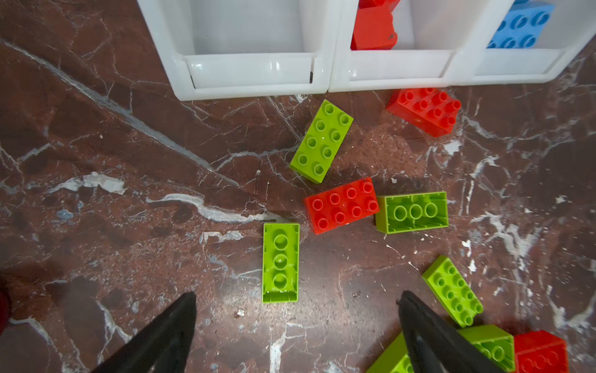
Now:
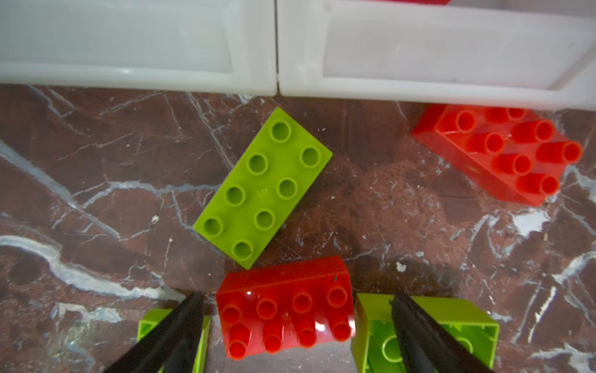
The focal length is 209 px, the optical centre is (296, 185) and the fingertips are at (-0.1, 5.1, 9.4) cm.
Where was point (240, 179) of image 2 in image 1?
[313, 134]
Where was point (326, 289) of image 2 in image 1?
[362, 184]
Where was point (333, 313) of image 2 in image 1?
[367, 198]
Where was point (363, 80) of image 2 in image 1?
[365, 81]
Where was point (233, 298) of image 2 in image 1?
[317, 195]
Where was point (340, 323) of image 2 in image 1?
[371, 202]
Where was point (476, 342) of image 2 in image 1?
[438, 204]
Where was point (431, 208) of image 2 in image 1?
[403, 146]
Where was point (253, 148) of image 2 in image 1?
[317, 118]
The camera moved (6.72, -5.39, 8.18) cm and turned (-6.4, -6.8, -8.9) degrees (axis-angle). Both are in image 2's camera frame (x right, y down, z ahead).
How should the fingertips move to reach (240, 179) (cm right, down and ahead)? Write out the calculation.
In image 1: (313, 134)
Lens distortion: small
Without the rotation = (313, 134) rotated by (6.4, 6.8, 8.9) degrees = (349, 113)
Shift in x = 349 - 240 = 109 px
Pixels from centre = 349 - 296 = 53 px
Depth = (focal length * move right - pixels from centre * move ahead) / shift = (209 * 6.72 - 53 * 8.18) / 109 = (1404.48 - 433.54) / 109 = 970.94 / 109 = 8.9 cm
Right of the camera = (x - centre x) * depth / focal length = (240 - 296) * 8.9 / 209 = -2.4 cm
Down from the camera = (y - centre y) * depth / focal length = (179 - 185) * 8.9 / 209 = -0.3 cm
Offset = (right, down, depth) - fingertips = (-2.4, -0.3, 8.9) - (-0.1, 5.1, 9.4) = (-2.3, -5.4, -0.5) cm
Between the fingers? no
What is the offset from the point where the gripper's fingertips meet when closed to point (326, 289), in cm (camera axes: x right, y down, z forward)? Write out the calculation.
In image 1: (362, 184)
Lens distortion: small
Without the rotation = (362, 184) rotated by (6.4, 6.8, 8.9) degrees = (392, 173)
Shift in y = 173 - 289 = -116 px
Pixels from centre = 173 - 185 = -12 px
Depth = (focal length * move down - pixels from centre * move ahead) / shift = (209 * (-5.39) - (-12) * 8.18) / (-116) = (-1126.51 - (-98.16)) / (-116) = -1028.35 / (-116) = 8.9 cm
Right of the camera ~ 1.3 cm
Down from the camera ~ 4.1 cm
Offset = (right, down, depth) - fingertips = (1.3, 4.1, 8.9) - (-0.1, 5.1, 9.4) = (1.4, -1.0, -0.5) cm
Between the fingers? maybe
